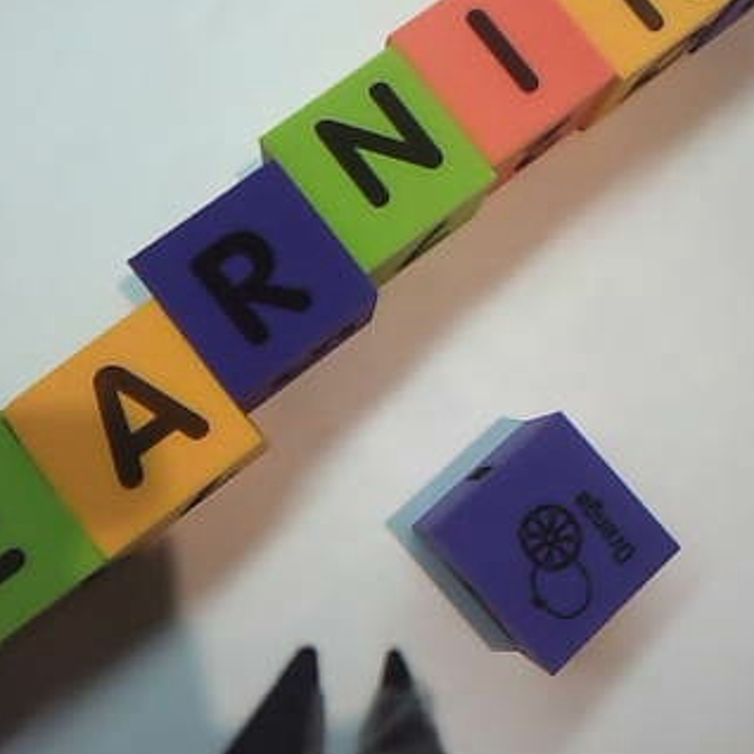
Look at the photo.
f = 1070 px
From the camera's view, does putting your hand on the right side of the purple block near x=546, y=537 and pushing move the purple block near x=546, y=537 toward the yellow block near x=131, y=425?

Yes

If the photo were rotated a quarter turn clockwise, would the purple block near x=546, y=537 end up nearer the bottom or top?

Bottom

